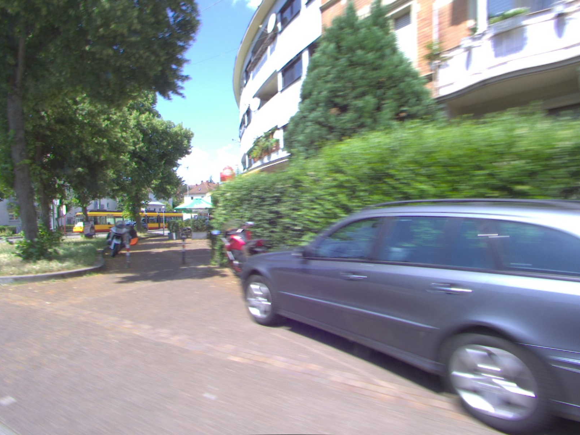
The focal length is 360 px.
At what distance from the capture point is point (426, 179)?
480cm

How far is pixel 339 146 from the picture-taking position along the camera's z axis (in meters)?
6.74

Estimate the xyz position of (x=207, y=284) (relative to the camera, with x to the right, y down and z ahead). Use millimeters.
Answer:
(-1680, 1298, 7188)

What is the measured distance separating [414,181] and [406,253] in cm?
99

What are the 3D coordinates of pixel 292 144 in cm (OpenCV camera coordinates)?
(6, -157, 797)

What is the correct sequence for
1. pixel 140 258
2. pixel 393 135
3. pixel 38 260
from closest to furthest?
pixel 393 135 → pixel 38 260 → pixel 140 258

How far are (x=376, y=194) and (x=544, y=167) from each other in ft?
6.85

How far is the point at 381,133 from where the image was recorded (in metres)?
5.43

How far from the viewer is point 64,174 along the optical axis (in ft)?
50.3

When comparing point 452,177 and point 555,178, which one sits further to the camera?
point 452,177

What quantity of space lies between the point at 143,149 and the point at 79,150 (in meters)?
14.4

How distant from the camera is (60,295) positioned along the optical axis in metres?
6.46

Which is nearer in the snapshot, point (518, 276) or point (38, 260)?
point (518, 276)

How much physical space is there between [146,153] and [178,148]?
3677 mm

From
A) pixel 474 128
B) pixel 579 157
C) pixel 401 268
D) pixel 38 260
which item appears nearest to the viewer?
pixel 401 268

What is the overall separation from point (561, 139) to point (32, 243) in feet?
37.3

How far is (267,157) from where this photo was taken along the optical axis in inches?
746

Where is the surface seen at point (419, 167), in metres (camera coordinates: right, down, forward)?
(1.77, -0.66, 4.86)

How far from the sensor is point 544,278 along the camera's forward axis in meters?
2.16

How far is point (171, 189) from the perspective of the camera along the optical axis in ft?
100

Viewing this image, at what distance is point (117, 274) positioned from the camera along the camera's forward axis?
28.5ft

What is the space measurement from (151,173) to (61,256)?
2165 centimetres

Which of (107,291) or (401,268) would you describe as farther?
(107,291)
